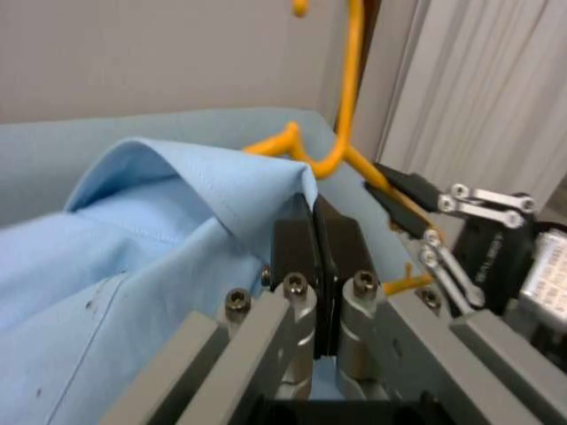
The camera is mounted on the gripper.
Operator: What distance separates point <198, 109> from the camera (mm)?
Robot: 647
Operator: Is point <128, 125> less than 1000 millimetres out from the lens? True or false?
Robot: True
Operator: Estimate the distance between the camera and point <271, 204>. I need it in mm.
Robot: 159
Operator: Estimate how far from the lens point <311, 208> is. I need it in mm.
Robot: 144
